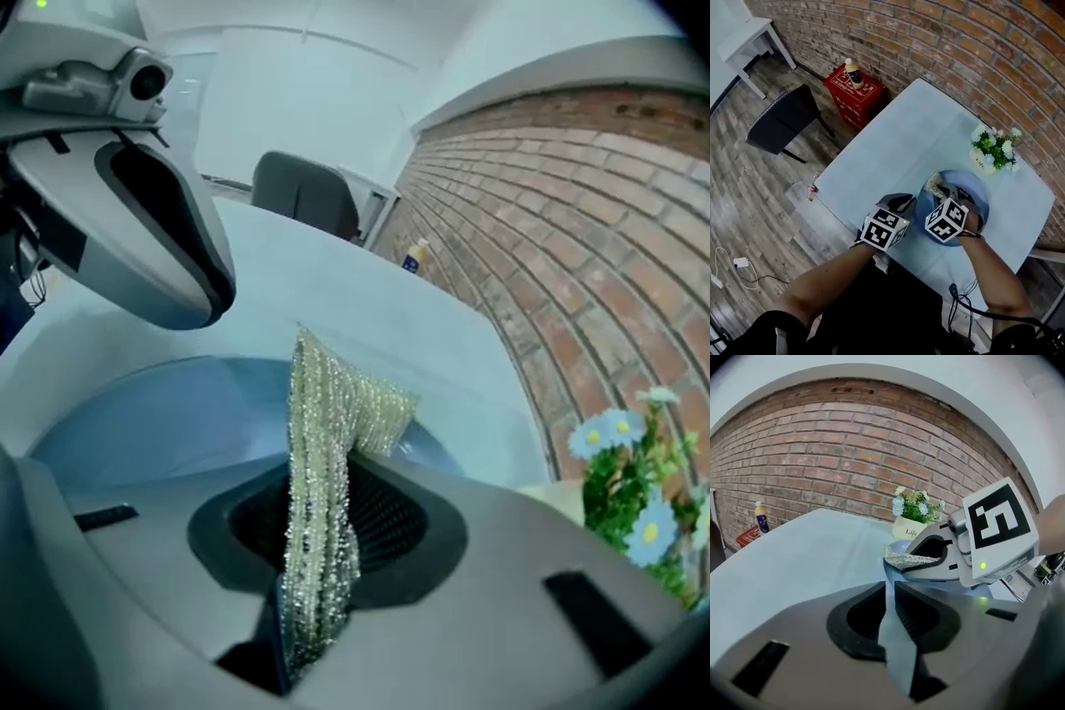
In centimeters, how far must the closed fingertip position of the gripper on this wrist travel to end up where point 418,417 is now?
9.9

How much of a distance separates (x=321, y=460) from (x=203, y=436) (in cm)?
6.5

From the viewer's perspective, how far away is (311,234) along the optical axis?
0.953 ft

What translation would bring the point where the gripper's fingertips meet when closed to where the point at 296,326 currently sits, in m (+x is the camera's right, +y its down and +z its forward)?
(-0.030, -0.076, 0.065)

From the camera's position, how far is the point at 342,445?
0.085m

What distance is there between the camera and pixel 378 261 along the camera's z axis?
1.080 feet

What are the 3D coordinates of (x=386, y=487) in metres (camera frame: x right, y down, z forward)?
(0.013, 0.050, 0.073)

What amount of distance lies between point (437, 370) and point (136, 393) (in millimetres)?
245

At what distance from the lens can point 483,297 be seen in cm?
47.6

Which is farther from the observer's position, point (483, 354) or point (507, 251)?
point (507, 251)

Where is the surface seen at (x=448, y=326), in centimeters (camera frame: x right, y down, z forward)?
(13.9, -4.2, 30.2)

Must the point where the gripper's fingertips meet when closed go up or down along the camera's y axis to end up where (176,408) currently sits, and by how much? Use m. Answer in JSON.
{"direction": "up", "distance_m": 0.025}

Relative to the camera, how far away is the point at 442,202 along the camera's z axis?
803 mm

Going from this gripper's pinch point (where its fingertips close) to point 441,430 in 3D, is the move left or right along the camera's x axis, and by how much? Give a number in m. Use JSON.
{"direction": "right", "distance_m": 0.097}

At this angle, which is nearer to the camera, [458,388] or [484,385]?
[458,388]

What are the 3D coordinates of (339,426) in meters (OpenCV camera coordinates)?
(-0.007, 0.031, 0.089)

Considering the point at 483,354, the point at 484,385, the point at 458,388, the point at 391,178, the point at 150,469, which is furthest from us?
the point at 391,178

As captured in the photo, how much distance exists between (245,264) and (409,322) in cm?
19.9

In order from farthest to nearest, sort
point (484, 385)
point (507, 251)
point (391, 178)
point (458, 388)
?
point (391, 178) > point (507, 251) > point (484, 385) > point (458, 388)

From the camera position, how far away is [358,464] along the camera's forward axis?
0.280ft

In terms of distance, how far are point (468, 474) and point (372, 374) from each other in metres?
0.123

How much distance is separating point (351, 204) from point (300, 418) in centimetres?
72.7

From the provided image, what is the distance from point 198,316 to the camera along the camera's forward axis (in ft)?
0.215

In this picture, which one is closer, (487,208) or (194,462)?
(194,462)

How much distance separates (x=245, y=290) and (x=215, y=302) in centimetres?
11.2

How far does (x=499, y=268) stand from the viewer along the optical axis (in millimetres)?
443

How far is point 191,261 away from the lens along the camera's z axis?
2.44 inches
